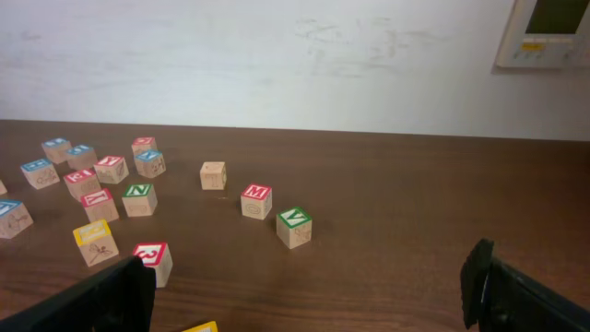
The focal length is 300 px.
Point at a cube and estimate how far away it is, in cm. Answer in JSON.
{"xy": [95, 241], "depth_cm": 30.4}
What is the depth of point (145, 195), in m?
0.370
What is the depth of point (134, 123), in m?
0.650
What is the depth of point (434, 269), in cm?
31.1
